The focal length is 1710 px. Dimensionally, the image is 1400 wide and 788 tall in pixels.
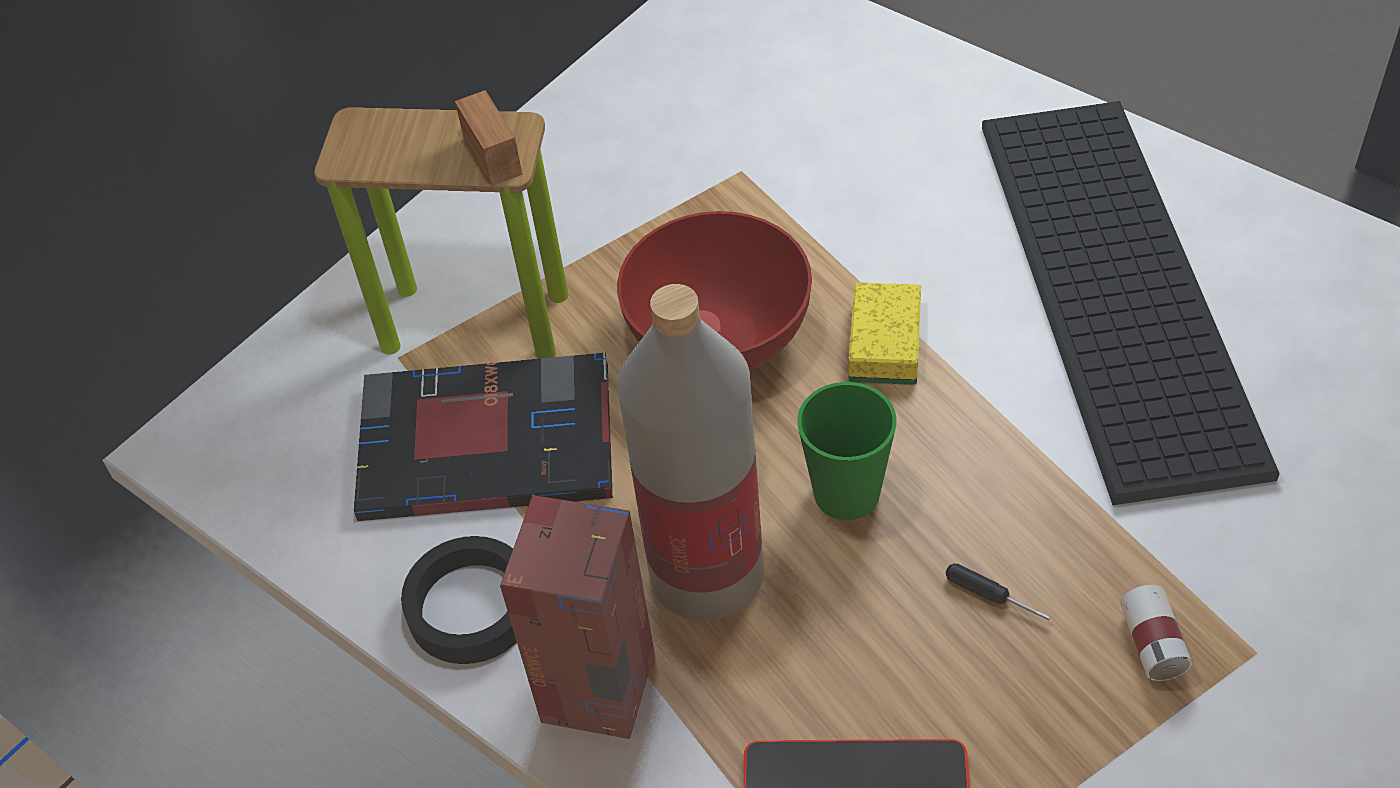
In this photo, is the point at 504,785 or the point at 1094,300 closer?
the point at 1094,300

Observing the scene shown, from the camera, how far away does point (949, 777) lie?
3.870ft

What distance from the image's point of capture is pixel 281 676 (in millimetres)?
2039

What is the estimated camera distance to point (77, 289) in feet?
8.085

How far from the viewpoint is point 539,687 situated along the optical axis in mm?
1192

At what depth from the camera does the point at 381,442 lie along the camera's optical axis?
139.0 centimetres

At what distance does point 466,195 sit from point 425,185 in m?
0.287

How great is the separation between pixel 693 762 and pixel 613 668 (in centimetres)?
11.5

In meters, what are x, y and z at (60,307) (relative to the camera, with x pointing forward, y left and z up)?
(2.444, 0.916, 0.124)

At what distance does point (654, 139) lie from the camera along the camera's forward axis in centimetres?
161.4

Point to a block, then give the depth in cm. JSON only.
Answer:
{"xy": [489, 138], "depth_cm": 126.7}

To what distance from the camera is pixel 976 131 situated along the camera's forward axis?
159.1cm

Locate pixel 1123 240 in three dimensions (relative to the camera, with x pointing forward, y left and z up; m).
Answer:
(1.470, -0.365, 0.132)

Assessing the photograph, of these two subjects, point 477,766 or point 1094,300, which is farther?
point 477,766

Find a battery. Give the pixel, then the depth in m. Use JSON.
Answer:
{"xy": [1155, 633], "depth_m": 1.212}

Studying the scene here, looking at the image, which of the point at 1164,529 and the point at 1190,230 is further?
the point at 1190,230

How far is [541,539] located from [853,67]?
731mm

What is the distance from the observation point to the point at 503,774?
193.9 cm

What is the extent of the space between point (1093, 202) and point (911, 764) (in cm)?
56.5
